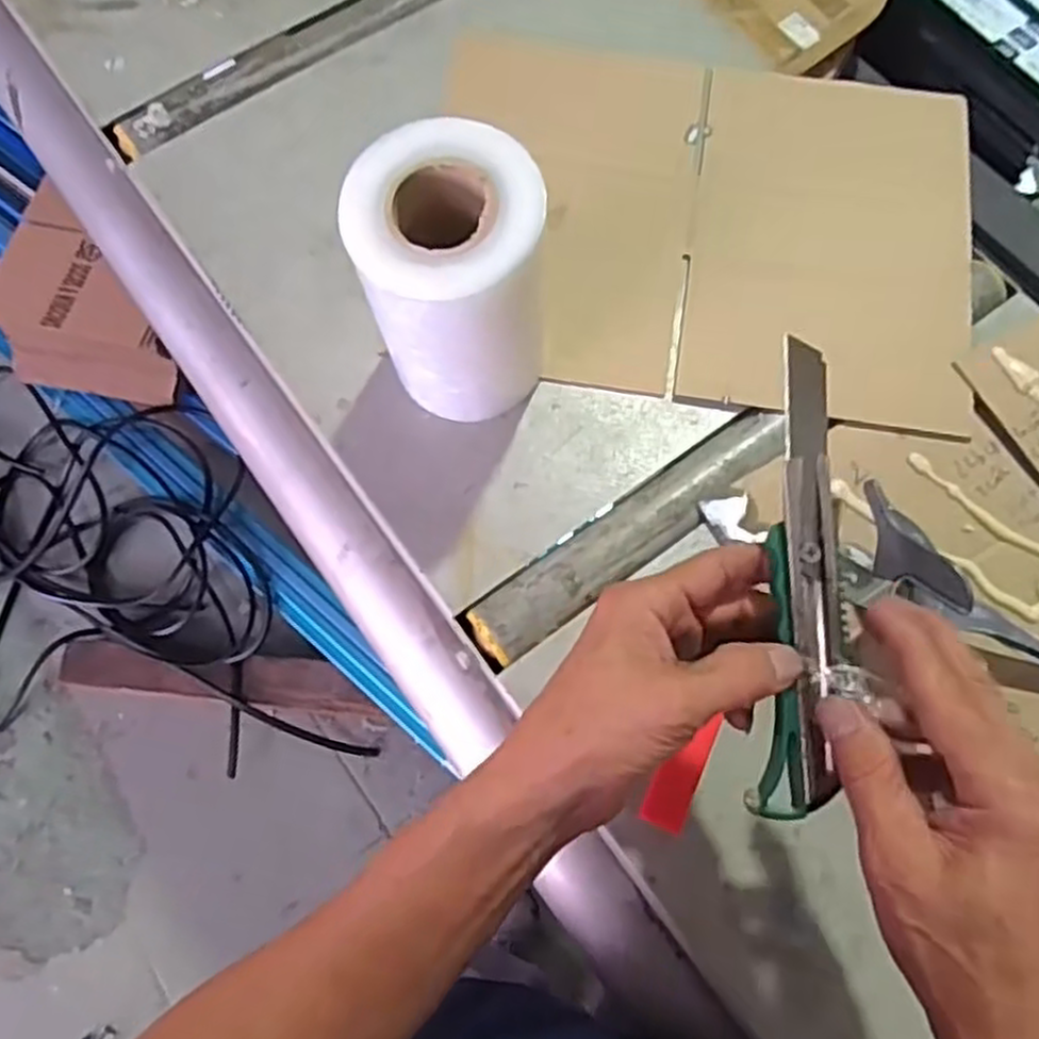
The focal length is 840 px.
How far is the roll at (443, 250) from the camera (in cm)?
48.5
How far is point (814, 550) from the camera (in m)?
0.34
